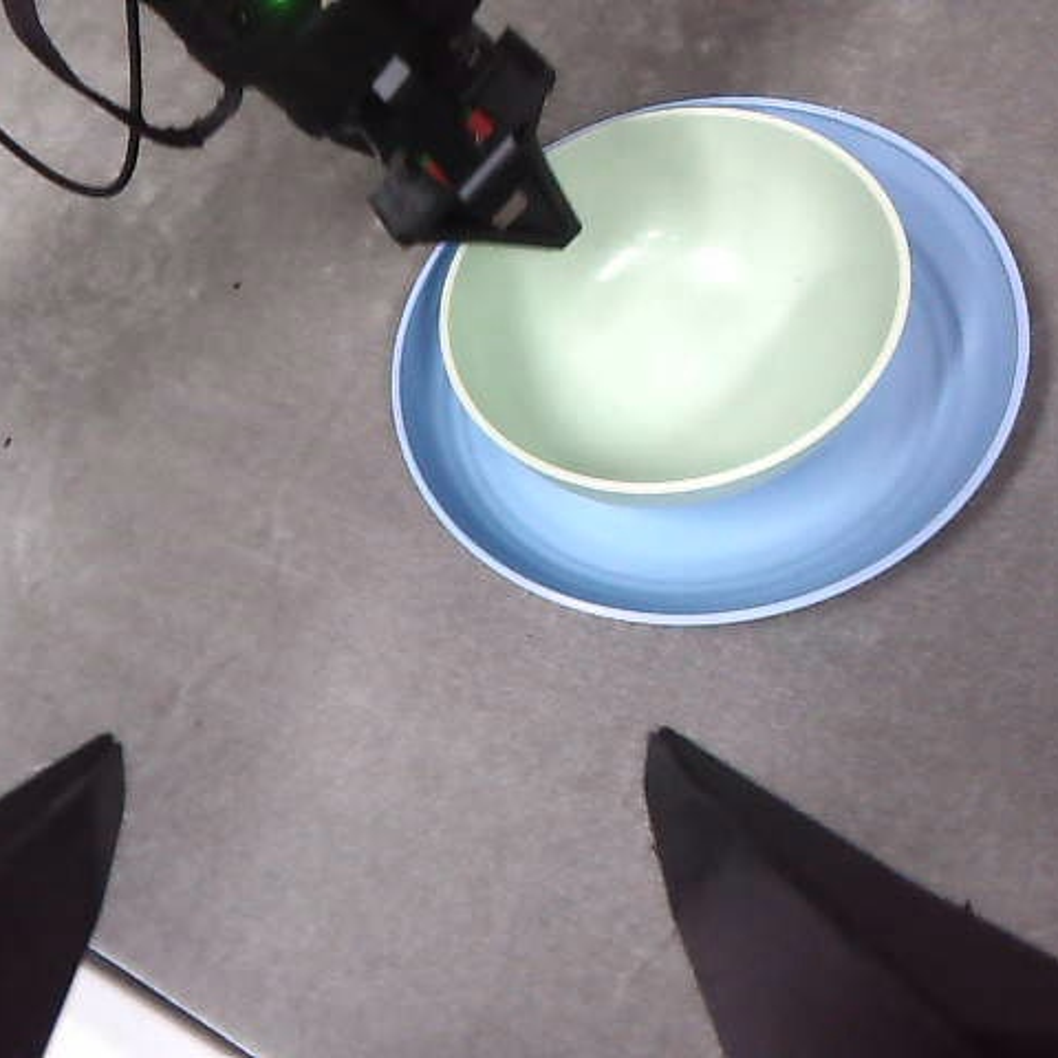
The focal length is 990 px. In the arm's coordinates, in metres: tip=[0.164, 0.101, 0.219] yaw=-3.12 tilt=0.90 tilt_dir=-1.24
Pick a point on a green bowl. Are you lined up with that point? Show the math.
Green bowl: at (671, 353)
Going straight down, the gripper lands at: (623, 925)
Gap right in the image ≈ 0.037 m
Gap up in the image ≈ 0.187 m
Image right, in the arm's axes = (cos(yaw), sin(yaw)) = (cos(-3.12), sin(-3.12)) = (-1.000, -0.022)
Image up, in the arm's axes = (-sin(yaw), cos(yaw)) = (0.022, -1.000)
Move = gap right × image right + gap up × image up = 0.037 × (-1.000, -0.022) + 0.187 × (0.022, -1.000) = (-0.033, -0.188) m
Goal = tip + move = (0.164, 0.101) + (-0.033, -0.188) = (0.131, -0.087) m
Length of the move = √((-0.033)² + (-0.188)²) = 0.191 m
Lined up (within 0.02 m)? 0.191 ≥ 0.02, so no
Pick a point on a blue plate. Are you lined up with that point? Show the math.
Blue plate: at (794, 541)
Going straight down, the gripper lands at: (623, 925)
Gap right in the image ≈ 0.065 m
Gap up in the image ≈ 0.111 m
Image right, in the arm's axes = (cos(yaw), sin(yaw)) = (cos(-3.12), sin(-3.12)) = (-1.000, -0.022)
Image up, in the arm's axes = (-sin(yaw), cos(yaw)) = (0.022, -1.000)
Move = gap right × image right + gap up × image up = 0.065 × (-1.000, -0.022) + 0.111 × (0.022, -1.000) = (-0.063, -0.112) m
Goal = tip + move = (0.164, 0.101) + (-0.063, -0.112) = (0.101, -0.011) m
Length of the move = √((-0.063)² + (-0.112)²) = 0.129 m
Lined up (within 0.02 m)? 0.129 ≥ 0.02, so no
